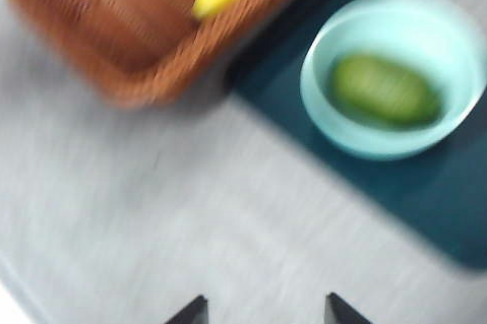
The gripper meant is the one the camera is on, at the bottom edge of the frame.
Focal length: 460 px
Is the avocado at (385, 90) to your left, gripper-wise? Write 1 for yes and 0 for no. 0
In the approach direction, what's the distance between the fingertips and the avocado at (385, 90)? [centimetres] 22.7 centimetres
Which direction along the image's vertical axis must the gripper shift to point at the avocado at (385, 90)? up
